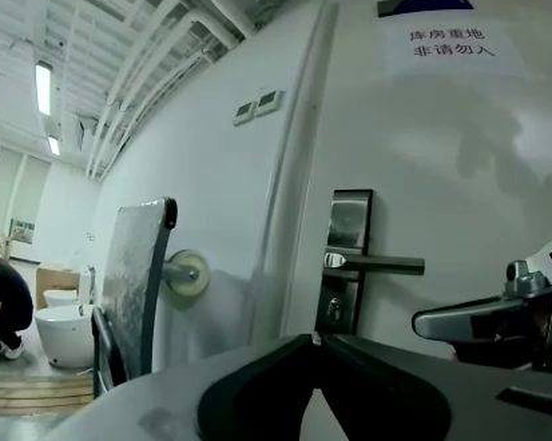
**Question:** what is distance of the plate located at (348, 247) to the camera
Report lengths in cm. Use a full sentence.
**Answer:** The plate located at (348, 247) sits 30.1 centimetres from the camera.

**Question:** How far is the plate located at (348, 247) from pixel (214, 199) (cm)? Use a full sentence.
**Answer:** The actual distance between the plate located at (348, 247) and pixel (214, 199) is close to 48.0 centimetres.

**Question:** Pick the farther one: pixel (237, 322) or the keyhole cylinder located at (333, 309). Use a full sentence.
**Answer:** As for pixel (237, 322) and the keyhole cylinder located at (333, 309), the farther away is pixel (237, 322).

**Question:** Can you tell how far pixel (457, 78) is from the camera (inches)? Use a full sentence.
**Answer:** Pixel (457, 78) has a depth from the camera of 10.0 inches.

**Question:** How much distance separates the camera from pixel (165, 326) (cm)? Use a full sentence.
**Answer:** From the viewpoint of this photo, pixel (165, 326) is 68.5 centimetres away.

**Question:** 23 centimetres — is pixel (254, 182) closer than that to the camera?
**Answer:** no

